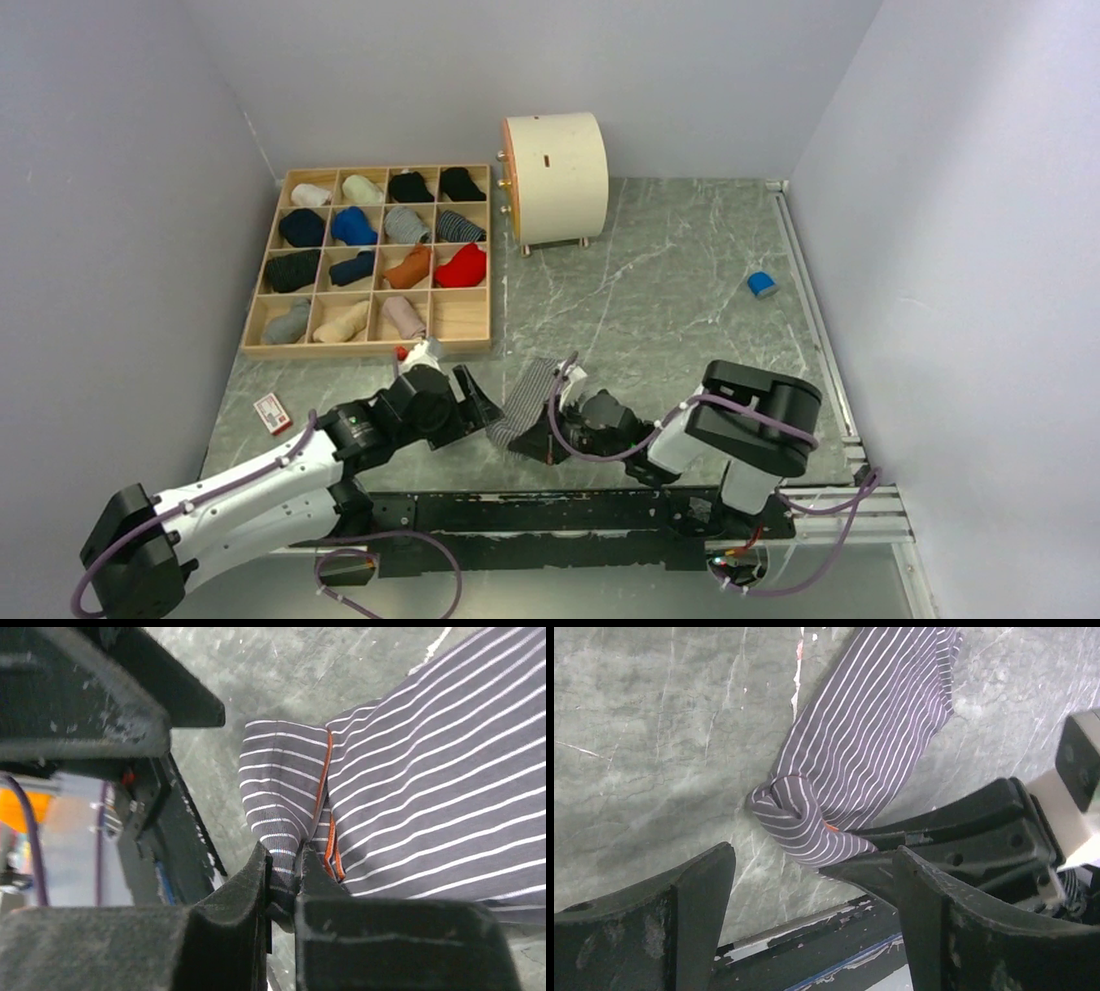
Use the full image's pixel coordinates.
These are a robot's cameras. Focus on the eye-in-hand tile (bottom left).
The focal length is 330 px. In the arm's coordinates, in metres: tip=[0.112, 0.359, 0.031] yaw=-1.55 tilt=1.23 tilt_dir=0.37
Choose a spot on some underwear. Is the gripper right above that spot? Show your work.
Underwear: pixel (478, 770)
Going straight down, the gripper lands at: (308, 850)
Error right in the picture ≈ 0.077 m
Error up in the picture ≈ 0.021 m
Picture right, in the arm's axes = (cos(yaw), sin(yaw)) = (cos(-1.55), sin(-1.55)) = (0.021, -1.000)
Picture up, in the arm's axes = (-sin(yaw), cos(yaw)) = (1.000, 0.021)
Move = error right × picture right + error up × picture up = 0.077 × (0.021, -1.000) + 0.021 × (1.000, 0.021) = (0.023, -0.077) m
Target = tip + move = (0.112, 0.359) + (0.023, -0.077) = (0.135, 0.282) m
Distance to move = √(0.023² + (-0.077)²) = 0.080 m
Lined up (within 0.02 m)? 0.080 ≥ 0.02, so no
